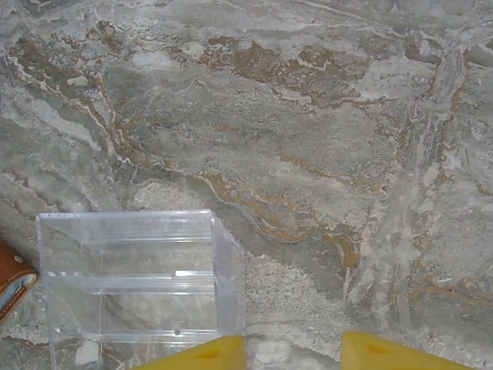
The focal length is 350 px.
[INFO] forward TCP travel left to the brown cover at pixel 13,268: 5.6 inches
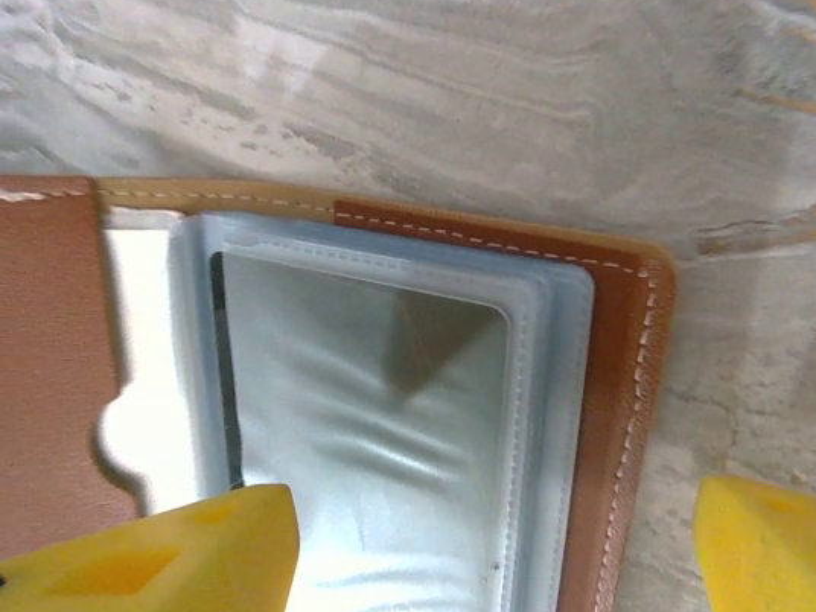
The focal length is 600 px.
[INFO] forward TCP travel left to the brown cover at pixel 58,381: 1.4 inches
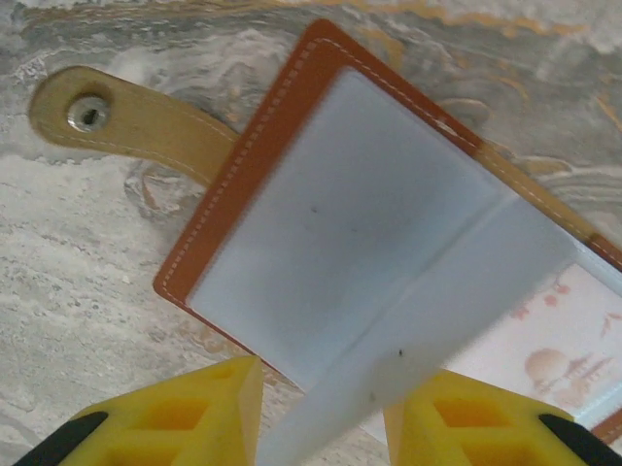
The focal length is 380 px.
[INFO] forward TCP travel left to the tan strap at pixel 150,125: 1.6 inches
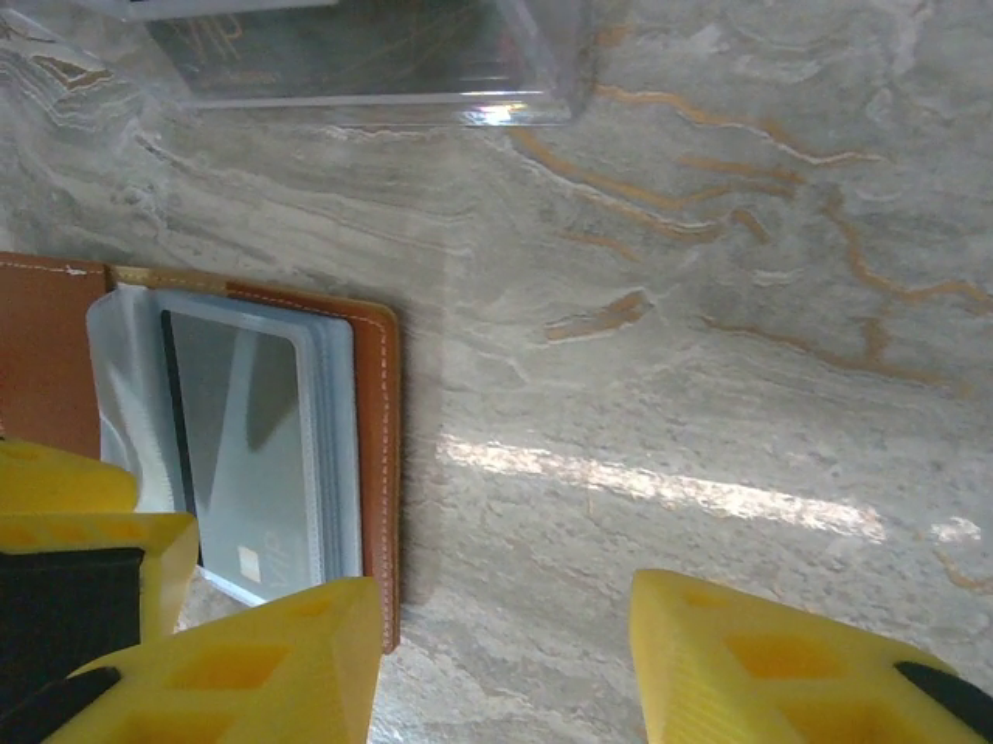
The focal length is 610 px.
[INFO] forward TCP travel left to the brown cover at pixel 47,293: 4.6 inches
